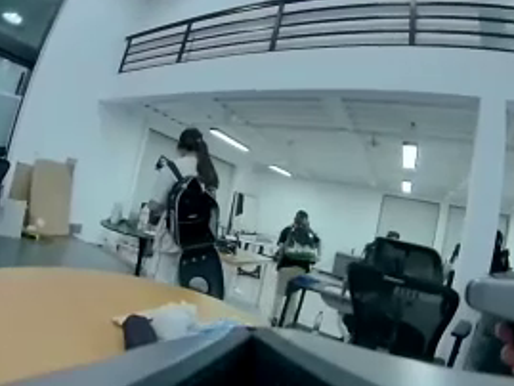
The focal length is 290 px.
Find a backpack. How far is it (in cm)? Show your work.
Position in the image: (190, 205)
Endpoints: (192, 176), (192, 249)
Size in the image = 249 - 176 = 73 px
Real size ≈ 43.9 cm
Distance from the camera = focal length × real size / size in the image = 290 × 43.9 / 73 = 174.4 cm
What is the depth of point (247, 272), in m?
4.296
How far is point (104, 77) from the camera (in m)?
4.192
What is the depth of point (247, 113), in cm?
431.3
